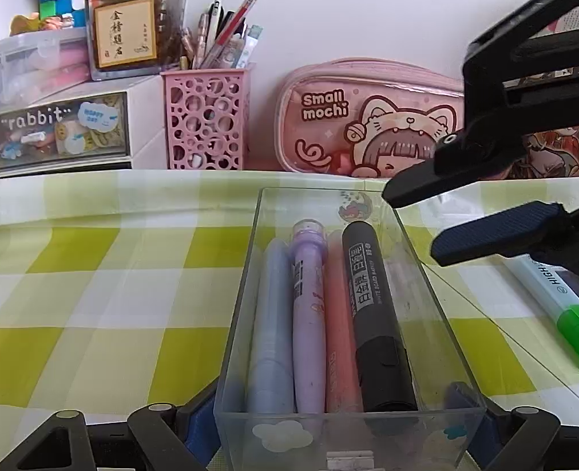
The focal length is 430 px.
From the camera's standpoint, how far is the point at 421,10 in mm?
385

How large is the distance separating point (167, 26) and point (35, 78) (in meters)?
0.13

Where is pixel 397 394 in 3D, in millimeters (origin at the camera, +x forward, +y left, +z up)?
(123, -33, -49)

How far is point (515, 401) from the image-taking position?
153mm

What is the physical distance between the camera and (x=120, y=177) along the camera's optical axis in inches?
10.83

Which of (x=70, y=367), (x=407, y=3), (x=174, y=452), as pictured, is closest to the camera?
(x=174, y=452)

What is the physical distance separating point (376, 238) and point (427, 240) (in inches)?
3.53

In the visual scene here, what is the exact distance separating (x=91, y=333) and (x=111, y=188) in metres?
0.12

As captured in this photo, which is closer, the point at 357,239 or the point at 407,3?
the point at 357,239

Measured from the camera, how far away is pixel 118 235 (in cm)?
28.5

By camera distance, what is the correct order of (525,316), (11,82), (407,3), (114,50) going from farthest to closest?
(407,3) → (114,50) → (11,82) → (525,316)

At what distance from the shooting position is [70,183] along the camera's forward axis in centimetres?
26.8

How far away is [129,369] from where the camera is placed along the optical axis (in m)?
0.17

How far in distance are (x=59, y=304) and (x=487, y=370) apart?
0.23 metres

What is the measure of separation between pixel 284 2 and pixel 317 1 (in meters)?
0.03

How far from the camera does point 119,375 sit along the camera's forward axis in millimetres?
170

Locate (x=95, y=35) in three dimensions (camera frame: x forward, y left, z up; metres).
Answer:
(0.320, 0.174, 0.179)

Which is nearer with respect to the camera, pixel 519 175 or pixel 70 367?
pixel 70 367

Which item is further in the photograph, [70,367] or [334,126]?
[334,126]

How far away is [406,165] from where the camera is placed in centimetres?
36.4

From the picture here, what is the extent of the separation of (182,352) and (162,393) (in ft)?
0.09

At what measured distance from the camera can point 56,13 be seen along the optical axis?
1.036ft

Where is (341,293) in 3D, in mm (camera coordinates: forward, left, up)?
(191, -23, -26)
